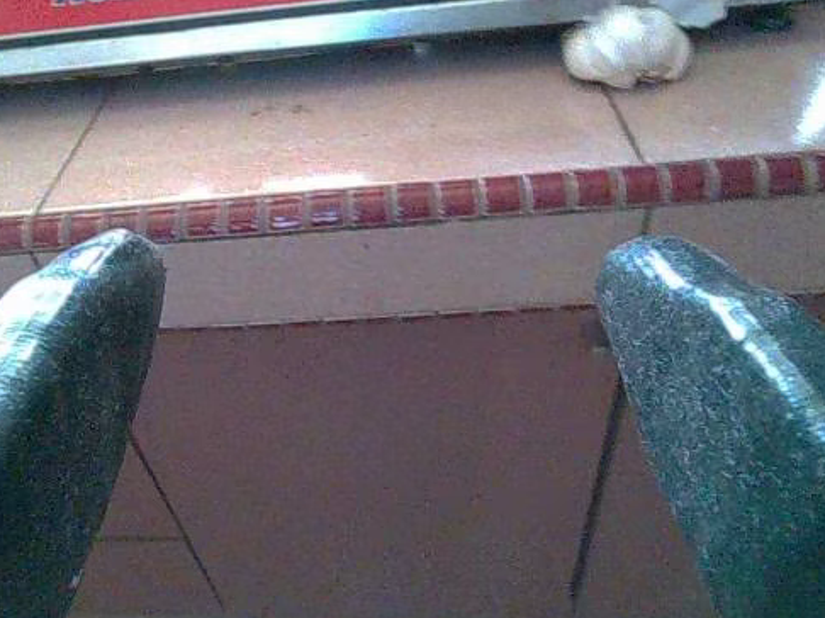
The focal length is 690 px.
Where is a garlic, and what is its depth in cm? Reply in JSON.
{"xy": [627, 43], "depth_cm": 31.6}
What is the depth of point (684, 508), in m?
0.078
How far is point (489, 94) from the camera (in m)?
0.343
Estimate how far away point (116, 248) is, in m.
0.088
